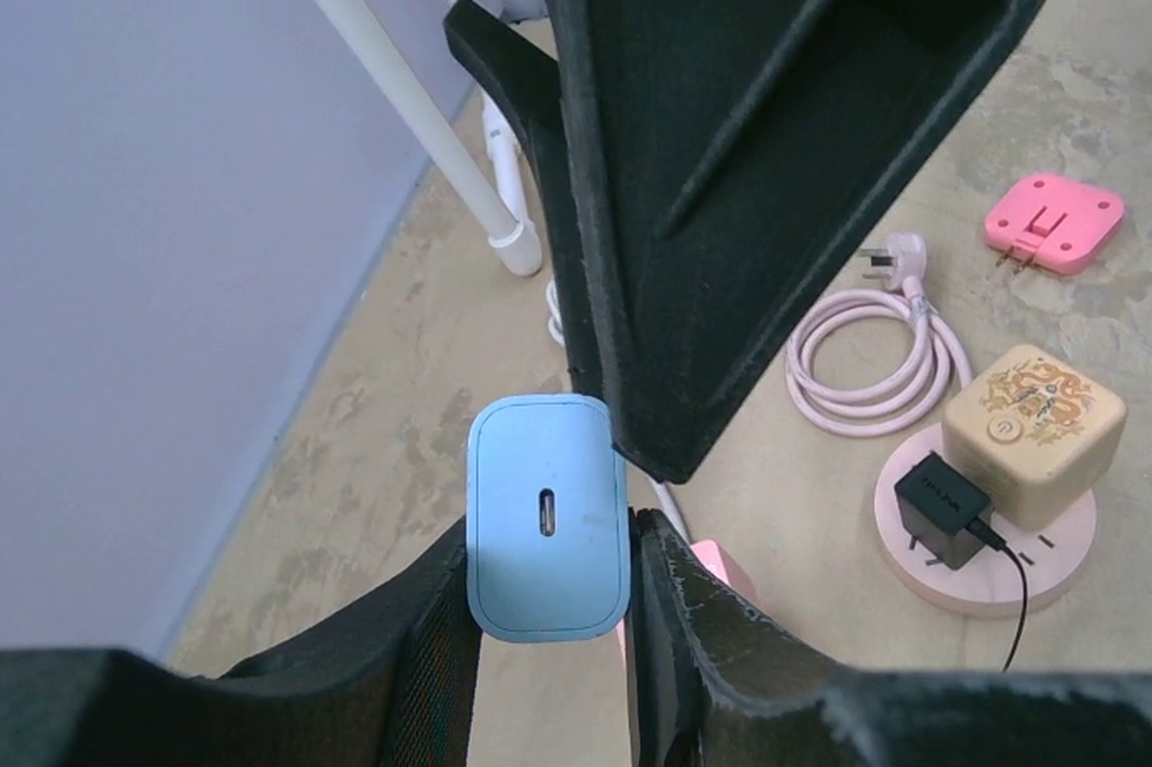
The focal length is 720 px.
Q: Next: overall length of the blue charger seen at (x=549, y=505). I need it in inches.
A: approximately 1.6 inches
